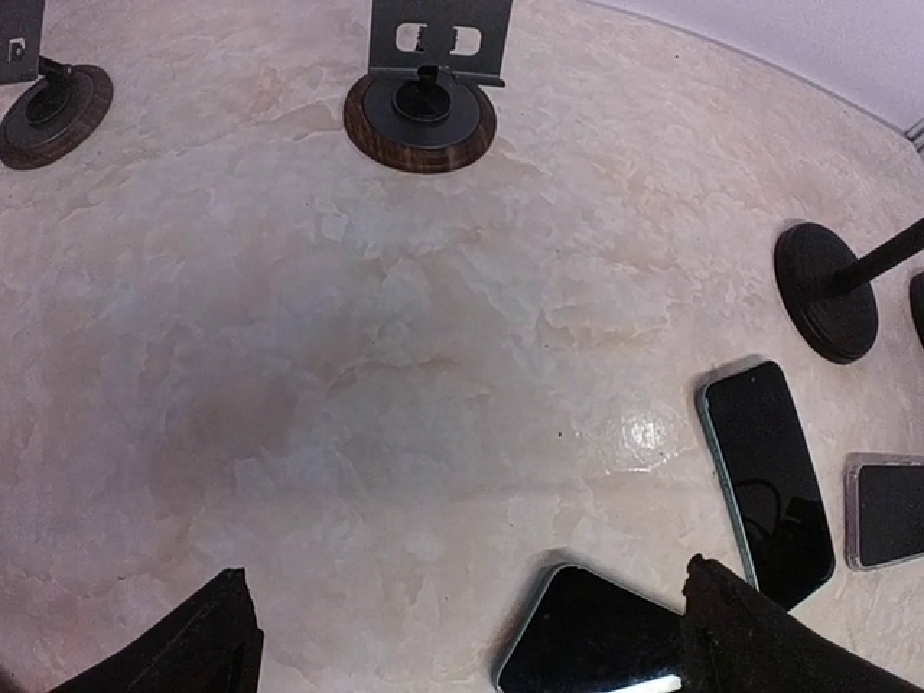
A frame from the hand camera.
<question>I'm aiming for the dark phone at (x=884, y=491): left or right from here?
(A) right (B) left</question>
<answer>(A) right</answer>
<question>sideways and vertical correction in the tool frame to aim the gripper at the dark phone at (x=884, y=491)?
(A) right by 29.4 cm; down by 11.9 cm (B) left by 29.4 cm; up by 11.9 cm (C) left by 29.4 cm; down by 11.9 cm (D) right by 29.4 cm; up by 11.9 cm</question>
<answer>(A) right by 29.4 cm; down by 11.9 cm</answer>
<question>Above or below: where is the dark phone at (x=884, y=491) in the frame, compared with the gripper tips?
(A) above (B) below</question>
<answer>(A) above</answer>
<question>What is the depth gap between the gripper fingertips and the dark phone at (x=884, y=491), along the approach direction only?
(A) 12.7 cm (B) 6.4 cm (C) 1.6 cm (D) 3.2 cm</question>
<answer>(A) 12.7 cm</answer>
